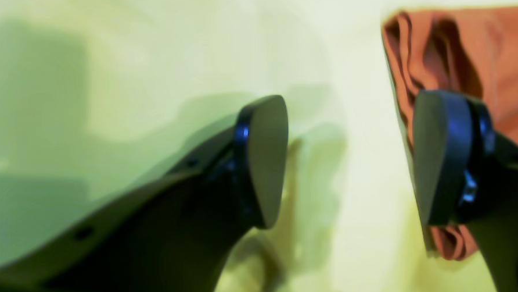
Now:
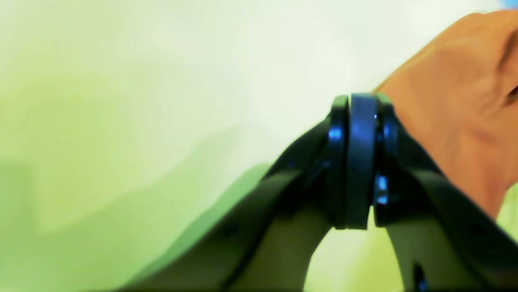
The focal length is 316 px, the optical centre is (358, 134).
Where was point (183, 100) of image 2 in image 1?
out of view
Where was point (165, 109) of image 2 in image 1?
out of view
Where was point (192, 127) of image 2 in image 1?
out of view
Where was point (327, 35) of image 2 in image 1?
out of view
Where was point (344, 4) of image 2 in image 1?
out of view
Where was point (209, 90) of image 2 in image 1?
out of view
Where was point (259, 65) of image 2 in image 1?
out of view
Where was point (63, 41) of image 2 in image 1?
out of view
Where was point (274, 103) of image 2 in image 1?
out of view
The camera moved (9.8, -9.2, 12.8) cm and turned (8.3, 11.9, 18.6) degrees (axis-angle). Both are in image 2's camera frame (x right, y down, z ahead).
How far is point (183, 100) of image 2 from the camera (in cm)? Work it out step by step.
Match in image 1: out of view, so can't triangulate
Estimated depth ≈ 15.2 cm
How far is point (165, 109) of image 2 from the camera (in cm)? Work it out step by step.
Match in image 1: out of view, so can't triangulate
Estimated depth ≈ 14.5 cm
